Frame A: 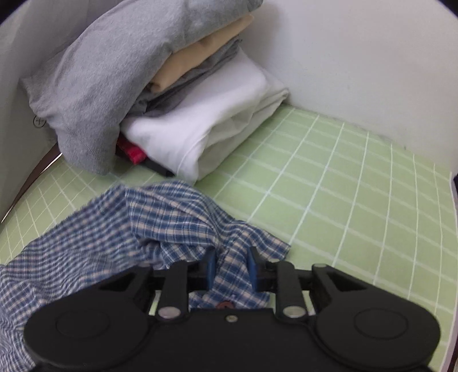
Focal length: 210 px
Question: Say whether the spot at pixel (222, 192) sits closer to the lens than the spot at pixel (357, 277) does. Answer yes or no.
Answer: No.

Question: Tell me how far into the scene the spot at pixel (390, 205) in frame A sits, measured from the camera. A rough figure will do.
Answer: 8 in.

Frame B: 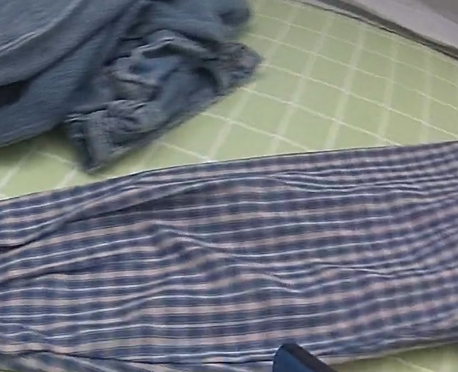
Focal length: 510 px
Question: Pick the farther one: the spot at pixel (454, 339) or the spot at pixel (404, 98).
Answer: The spot at pixel (404, 98).

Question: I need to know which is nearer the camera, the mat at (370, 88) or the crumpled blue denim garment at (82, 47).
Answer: The crumpled blue denim garment.

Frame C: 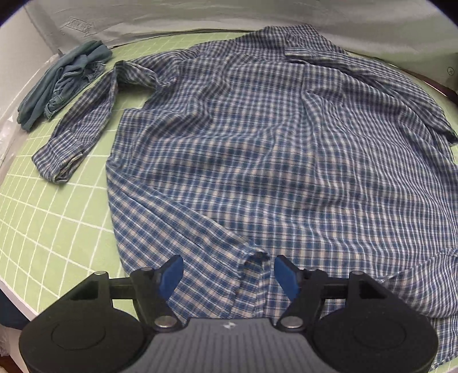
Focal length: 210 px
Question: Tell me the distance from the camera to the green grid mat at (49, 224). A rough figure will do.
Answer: 8 in.

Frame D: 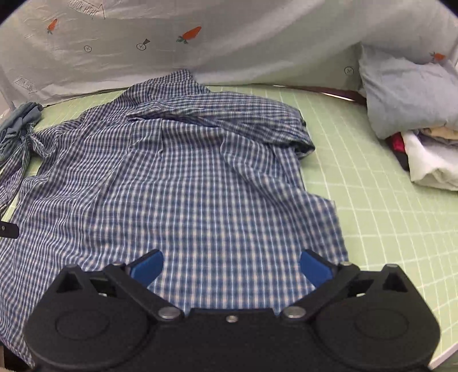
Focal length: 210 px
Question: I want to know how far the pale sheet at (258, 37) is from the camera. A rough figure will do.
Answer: 16 in.

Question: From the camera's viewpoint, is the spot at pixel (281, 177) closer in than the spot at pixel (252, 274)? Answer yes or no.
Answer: No.

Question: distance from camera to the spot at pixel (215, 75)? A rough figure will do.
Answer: 20 in.

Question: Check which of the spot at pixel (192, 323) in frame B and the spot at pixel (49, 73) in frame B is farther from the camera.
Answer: The spot at pixel (49, 73) in frame B.

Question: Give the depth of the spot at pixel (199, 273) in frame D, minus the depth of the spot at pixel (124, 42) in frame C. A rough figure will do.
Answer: -9 in.

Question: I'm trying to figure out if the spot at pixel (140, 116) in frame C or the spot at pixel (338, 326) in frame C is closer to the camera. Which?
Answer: The spot at pixel (338, 326) in frame C.

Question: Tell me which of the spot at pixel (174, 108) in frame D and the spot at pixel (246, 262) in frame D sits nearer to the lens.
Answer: The spot at pixel (246, 262) in frame D.

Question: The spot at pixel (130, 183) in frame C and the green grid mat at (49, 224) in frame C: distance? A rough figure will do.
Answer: 6 in.

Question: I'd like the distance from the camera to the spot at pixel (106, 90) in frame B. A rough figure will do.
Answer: 14 in.

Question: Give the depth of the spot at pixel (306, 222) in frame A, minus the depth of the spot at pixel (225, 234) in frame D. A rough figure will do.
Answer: -2 in.

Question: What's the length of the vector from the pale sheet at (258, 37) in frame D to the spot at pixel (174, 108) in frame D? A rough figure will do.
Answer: 11 in.

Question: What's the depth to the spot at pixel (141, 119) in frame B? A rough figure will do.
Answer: 13 in.

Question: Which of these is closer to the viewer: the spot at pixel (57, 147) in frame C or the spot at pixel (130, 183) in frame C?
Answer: The spot at pixel (130, 183) in frame C.

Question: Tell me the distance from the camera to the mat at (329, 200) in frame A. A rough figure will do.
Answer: 9 in.

